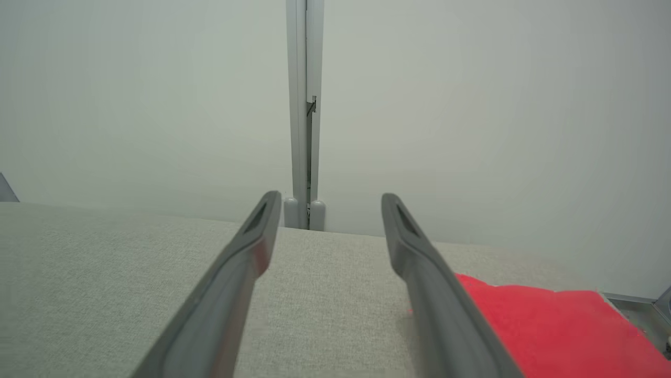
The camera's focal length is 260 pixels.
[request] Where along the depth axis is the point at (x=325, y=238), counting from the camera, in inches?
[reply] Somewhere near 15.0 in.
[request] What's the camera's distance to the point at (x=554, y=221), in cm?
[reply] Around 61.3 cm.
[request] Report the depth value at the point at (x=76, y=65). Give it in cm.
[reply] Roughly 55.3 cm from the viewpoint.
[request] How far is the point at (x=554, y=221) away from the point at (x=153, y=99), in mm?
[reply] Estimated: 998 mm.
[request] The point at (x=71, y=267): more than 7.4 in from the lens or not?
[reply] yes
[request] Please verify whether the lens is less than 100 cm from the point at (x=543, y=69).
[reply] yes
